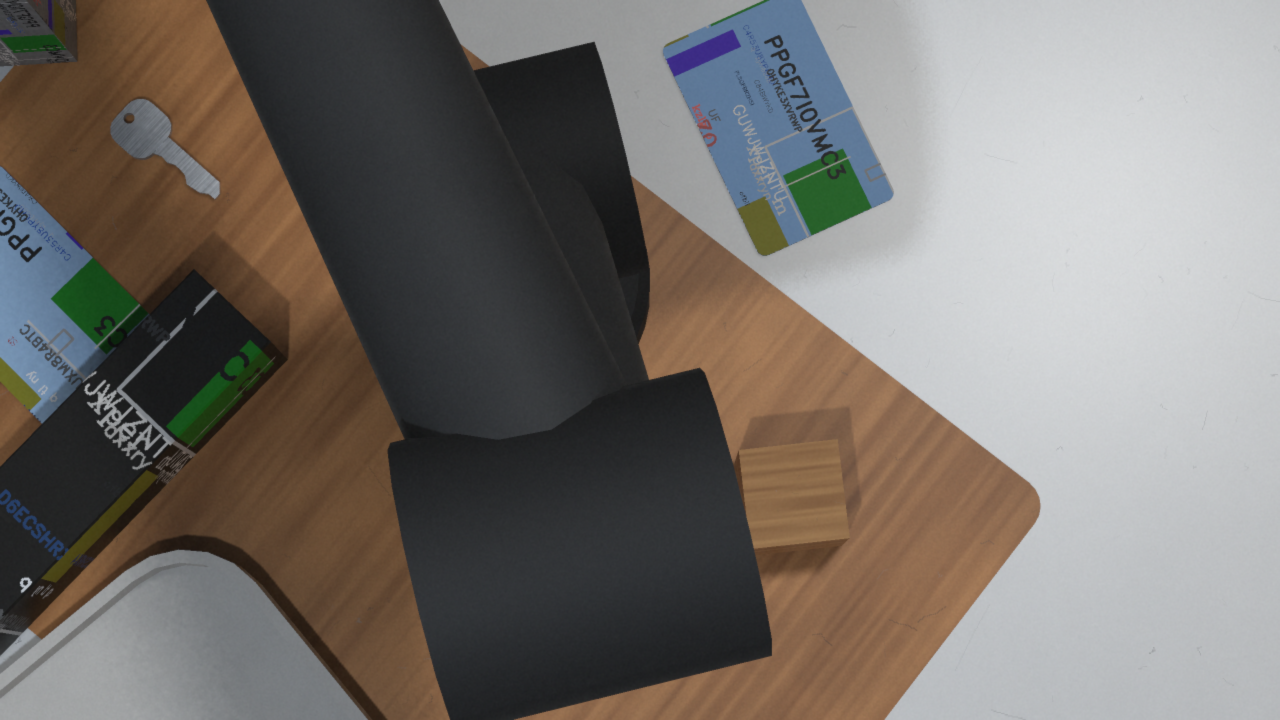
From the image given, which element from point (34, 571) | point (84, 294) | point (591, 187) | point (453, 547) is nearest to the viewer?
point (453, 547)

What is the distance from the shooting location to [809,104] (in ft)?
2.965

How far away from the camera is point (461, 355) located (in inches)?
22.37

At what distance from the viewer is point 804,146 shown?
2.958 ft

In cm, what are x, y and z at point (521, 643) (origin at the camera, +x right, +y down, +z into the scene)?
(-2.6, 6.2, 54.7)

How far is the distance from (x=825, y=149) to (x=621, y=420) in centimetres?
36.2

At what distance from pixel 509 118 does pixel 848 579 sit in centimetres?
26.2

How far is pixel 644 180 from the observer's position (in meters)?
0.901

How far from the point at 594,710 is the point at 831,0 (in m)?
0.270

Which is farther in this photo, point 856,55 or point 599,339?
point 856,55

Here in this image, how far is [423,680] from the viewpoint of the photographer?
874mm

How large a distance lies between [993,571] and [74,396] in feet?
1.060

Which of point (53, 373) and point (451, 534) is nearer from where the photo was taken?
point (451, 534)

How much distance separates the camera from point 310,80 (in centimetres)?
59.6

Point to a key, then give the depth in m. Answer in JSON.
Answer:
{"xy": [158, 142], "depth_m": 0.899}

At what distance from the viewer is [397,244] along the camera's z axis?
1.901 feet

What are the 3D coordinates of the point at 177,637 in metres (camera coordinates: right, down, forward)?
(-0.161, 0.097, 0.873)

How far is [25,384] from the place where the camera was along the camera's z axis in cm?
88.8
